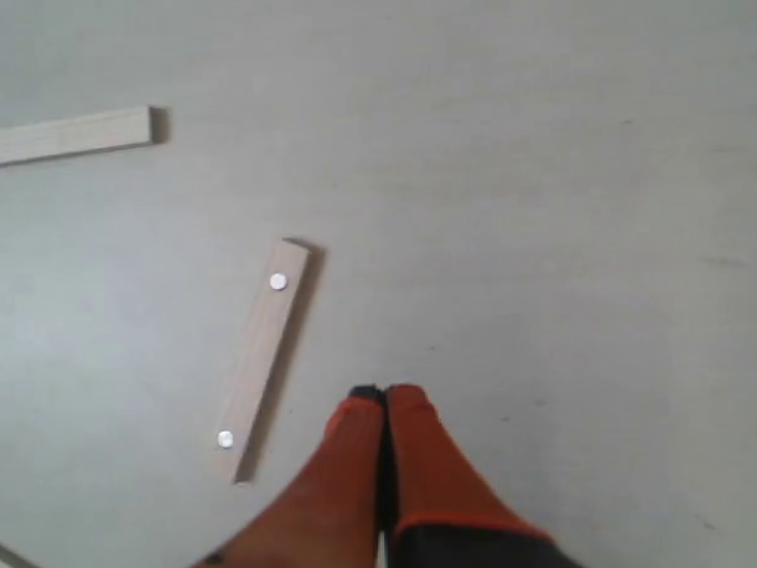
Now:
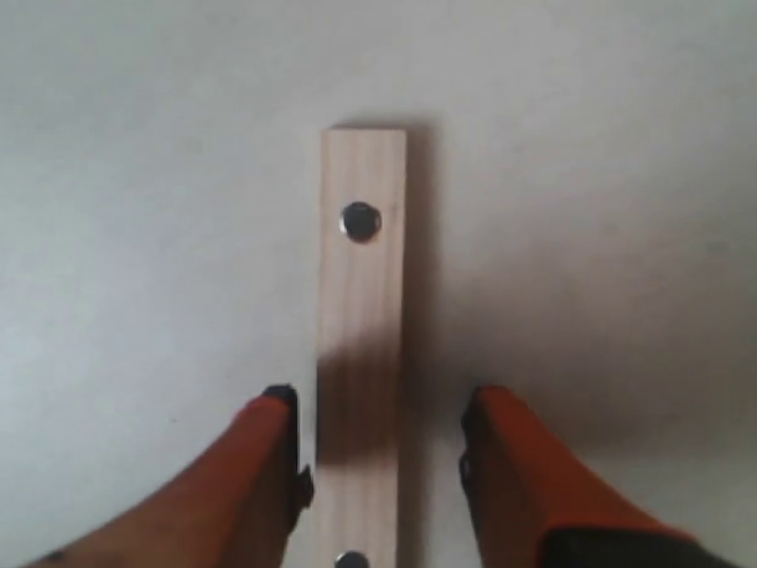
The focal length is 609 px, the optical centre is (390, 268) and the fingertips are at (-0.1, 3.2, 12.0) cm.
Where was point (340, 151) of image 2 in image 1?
[280, 250]
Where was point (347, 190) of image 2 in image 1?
[278, 267]
